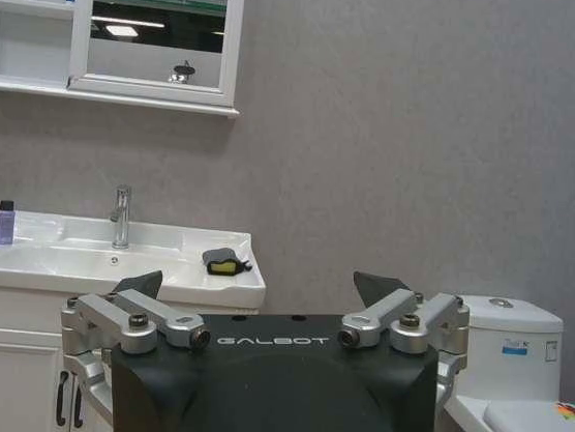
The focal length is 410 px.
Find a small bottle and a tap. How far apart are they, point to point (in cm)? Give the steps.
Small bottle: pixel (6, 211), depth ≈ 111.6 cm
Tap: pixel (118, 217), depth ≈ 121.4 cm
Offset across the image ≈ 28.4 cm
Depth offset = 121.4 − 111.6 = 9.8 cm
Straight-line distance = √(offset across the image² + depth offset²) = √(28.4² + 9.8²) = 30.0 cm
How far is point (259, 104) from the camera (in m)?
1.28
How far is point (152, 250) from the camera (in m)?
1.25
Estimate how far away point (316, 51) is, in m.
1.27
